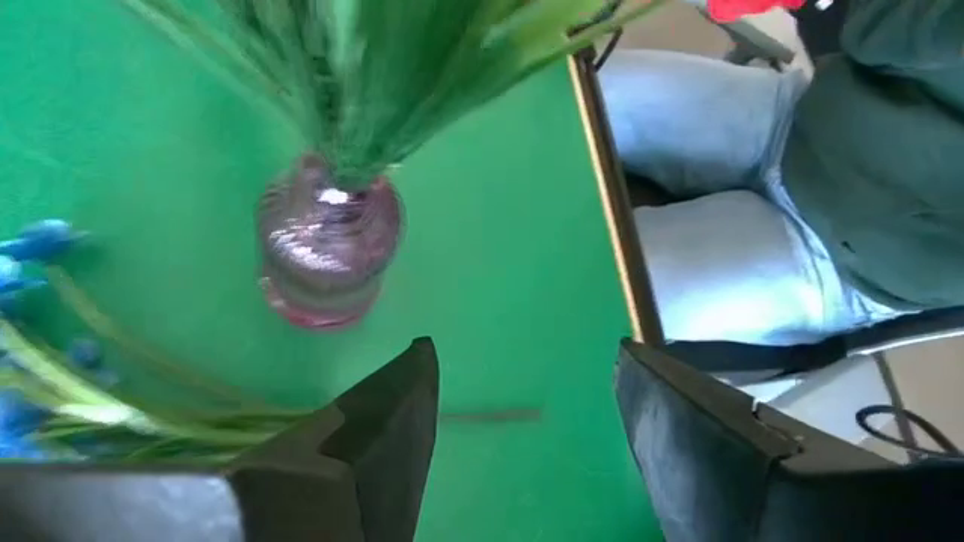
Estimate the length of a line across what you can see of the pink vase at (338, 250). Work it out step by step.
Real size ≈ 5.4 cm
Endpoints: (257, 226), (387, 265)
Size in the image = √((387 - 257)² + (265 - 226)²) = 136 px
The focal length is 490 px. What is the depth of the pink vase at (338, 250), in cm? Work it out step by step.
Depth = focal length · real size / size in the image = 490 · 5.4 / 136 = 19.5 cm
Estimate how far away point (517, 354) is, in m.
0.30
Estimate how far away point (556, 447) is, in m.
0.29
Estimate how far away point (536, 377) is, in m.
0.30
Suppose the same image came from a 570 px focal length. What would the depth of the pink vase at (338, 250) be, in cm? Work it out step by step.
Depth = focal length · real size / size in the image = 570 · 5.4 / 136 = 22.6 cm
